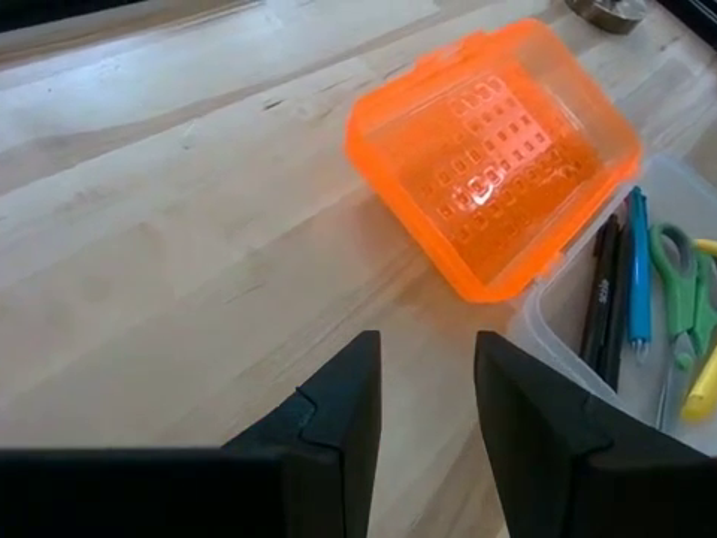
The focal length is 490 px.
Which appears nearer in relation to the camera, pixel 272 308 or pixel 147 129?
pixel 272 308

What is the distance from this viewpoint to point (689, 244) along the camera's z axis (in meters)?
0.333

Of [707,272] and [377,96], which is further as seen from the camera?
[707,272]

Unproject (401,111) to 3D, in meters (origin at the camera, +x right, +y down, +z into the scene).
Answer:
(0.028, -0.101, 0.310)

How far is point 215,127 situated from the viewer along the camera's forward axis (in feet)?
0.953

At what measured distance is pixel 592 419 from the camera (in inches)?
2.52

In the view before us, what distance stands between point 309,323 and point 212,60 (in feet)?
0.621

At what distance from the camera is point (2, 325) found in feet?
0.685

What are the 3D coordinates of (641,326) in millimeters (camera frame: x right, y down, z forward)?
(173, 35, 283)

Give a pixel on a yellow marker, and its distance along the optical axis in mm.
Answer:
(711, 366), 283 mm

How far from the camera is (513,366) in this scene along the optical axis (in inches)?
3.30

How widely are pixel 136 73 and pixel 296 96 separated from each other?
0.094 m

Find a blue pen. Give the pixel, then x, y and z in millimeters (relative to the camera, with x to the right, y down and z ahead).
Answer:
(638, 269), at (184, 0, 305)

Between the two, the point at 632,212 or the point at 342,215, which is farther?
the point at 632,212

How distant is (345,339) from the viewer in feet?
0.805

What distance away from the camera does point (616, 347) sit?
0.278 metres

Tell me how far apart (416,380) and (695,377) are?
0.189m

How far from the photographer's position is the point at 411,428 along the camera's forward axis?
0.231 metres

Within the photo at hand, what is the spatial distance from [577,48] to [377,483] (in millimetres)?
446
